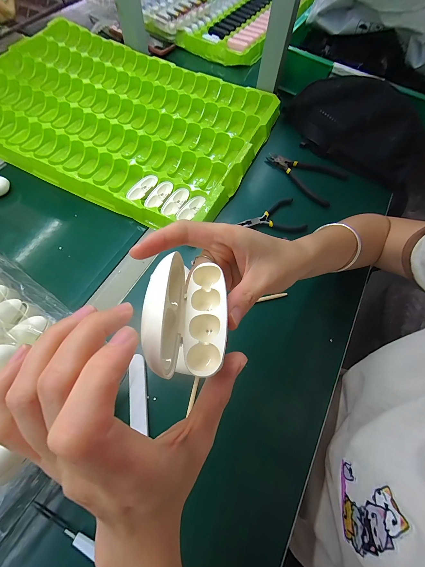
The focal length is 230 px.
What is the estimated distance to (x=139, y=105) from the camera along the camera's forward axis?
1.566 ft

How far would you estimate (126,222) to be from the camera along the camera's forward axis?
0.385 m

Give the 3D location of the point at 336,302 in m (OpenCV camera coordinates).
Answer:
(0.194, 0.029, 0.365)

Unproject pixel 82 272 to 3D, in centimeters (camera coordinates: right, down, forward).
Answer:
(-19.5, -1.7, 34.9)

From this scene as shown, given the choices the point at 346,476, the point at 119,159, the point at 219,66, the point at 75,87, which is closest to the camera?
the point at 346,476

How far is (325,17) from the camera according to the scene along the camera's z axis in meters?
0.500

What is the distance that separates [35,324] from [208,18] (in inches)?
34.89

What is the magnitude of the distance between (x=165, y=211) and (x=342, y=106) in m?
0.376

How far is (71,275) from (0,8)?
563 mm

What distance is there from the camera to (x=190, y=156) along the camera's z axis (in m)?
0.428

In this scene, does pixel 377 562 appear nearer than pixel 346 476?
Yes

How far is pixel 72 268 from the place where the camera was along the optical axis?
1.150 ft

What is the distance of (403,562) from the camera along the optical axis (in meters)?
0.148

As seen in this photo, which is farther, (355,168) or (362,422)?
(355,168)

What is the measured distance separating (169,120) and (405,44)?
48.6 cm

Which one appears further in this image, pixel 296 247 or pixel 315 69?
pixel 315 69

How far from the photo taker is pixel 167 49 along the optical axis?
2.053ft

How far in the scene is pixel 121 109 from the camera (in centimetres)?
51.2

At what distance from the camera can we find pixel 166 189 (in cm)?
40.4

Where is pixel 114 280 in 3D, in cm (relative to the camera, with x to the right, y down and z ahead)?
(-14.2, -0.5, 34.0)

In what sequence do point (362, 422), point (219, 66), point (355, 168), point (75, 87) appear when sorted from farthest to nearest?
point (219, 66) → point (75, 87) → point (355, 168) → point (362, 422)

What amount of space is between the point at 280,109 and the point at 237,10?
46.3 centimetres

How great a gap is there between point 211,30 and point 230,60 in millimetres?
133
